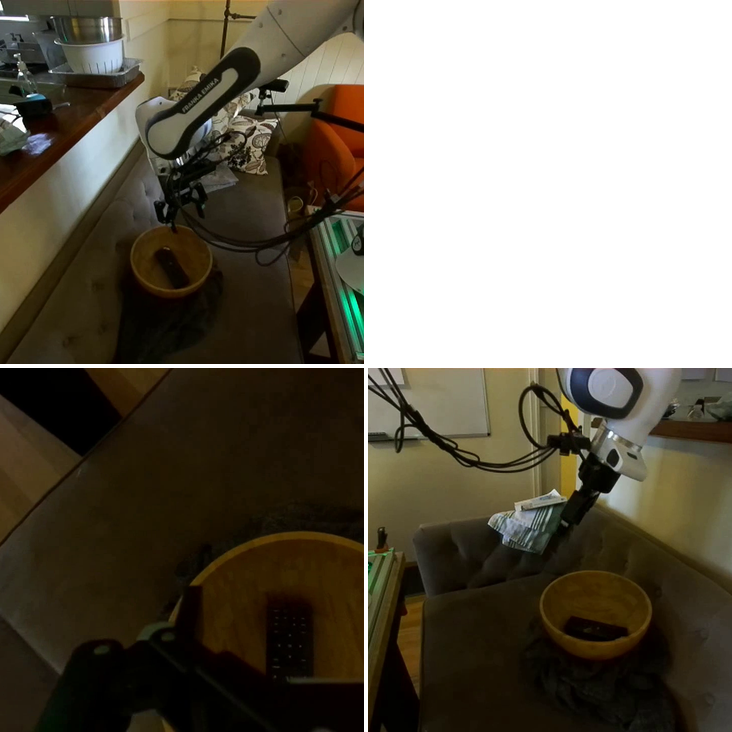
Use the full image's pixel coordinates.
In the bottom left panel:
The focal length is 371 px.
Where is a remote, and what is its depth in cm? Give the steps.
Position in the image: (289, 635)
Endpoints: (266, 639), (313, 639)
Size in pixels = 313 − 266 = 47 px
True size ≈ 5.5 cm
Distance from the camera = focal length × true size / size in pixels = 371 × 5.5 / 47 = 43.4 cm
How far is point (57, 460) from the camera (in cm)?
120.5
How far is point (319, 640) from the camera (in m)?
0.452
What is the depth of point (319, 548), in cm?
37.1
